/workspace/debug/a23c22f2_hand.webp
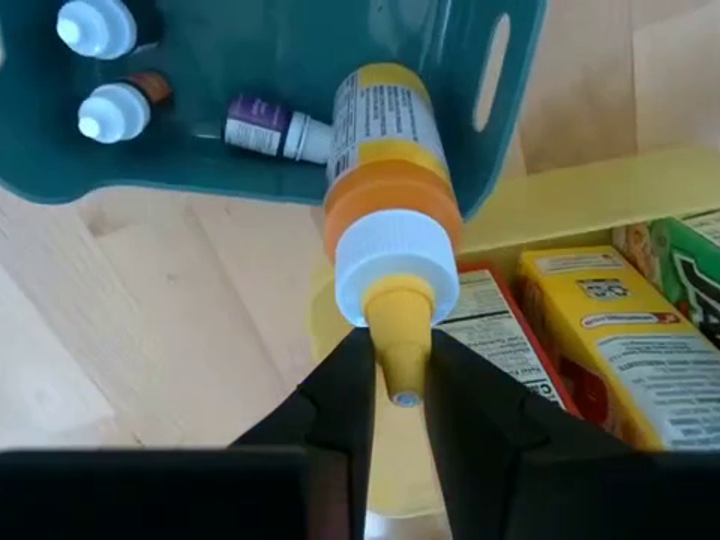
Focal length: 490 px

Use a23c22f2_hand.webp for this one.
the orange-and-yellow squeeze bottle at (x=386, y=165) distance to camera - 115 millimeters.
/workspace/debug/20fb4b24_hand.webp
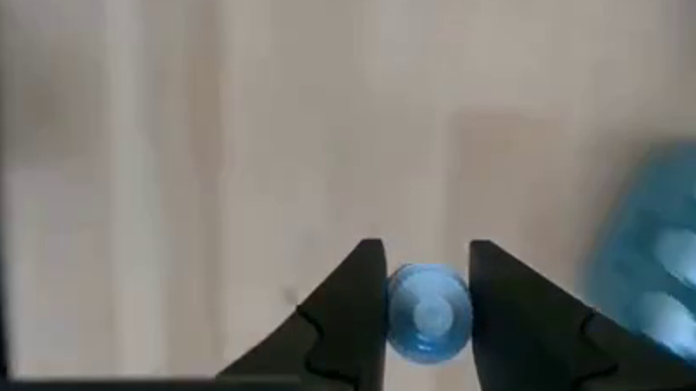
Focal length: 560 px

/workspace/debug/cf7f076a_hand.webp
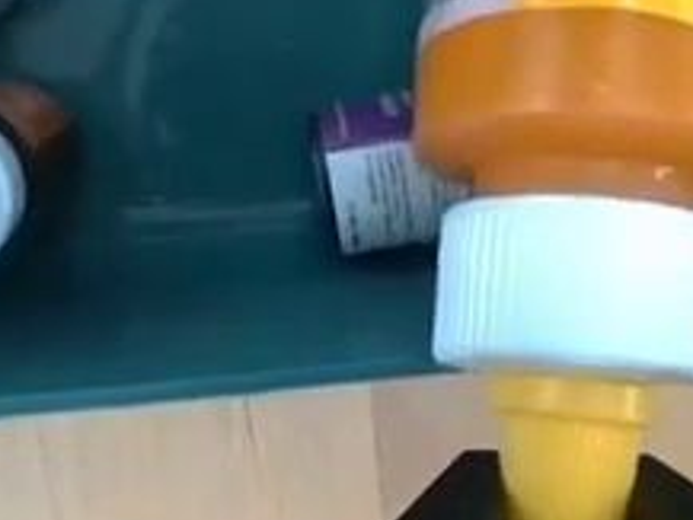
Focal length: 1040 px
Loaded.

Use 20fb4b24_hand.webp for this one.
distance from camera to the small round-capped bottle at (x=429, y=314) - 89 millimeters.
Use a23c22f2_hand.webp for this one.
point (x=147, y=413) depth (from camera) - 266 millimeters.
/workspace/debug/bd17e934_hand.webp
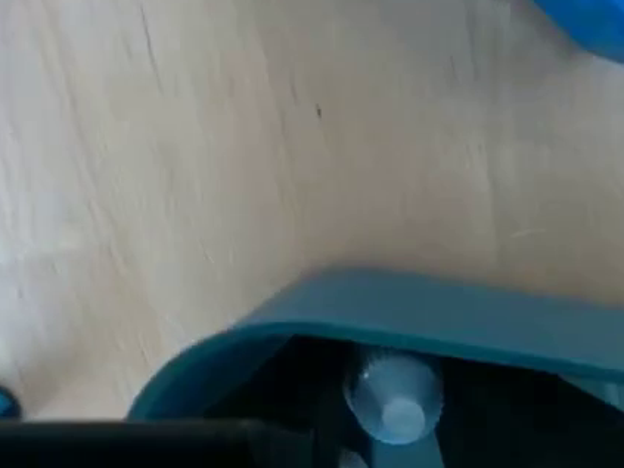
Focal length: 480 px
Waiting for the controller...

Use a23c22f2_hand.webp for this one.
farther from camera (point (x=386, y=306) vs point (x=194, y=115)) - Point (x=194, y=115).
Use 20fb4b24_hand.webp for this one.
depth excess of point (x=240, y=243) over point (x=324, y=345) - 178 millimeters.
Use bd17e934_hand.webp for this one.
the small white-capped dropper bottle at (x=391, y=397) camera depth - 73 millimeters.
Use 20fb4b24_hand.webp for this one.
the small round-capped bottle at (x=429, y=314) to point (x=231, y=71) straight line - 167 millimeters.
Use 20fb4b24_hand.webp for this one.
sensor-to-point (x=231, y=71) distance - 229 millimeters.
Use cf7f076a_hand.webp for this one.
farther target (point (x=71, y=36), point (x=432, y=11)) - Point (x=71, y=36).
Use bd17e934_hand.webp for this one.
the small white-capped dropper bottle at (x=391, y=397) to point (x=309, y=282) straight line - 40 millimeters.
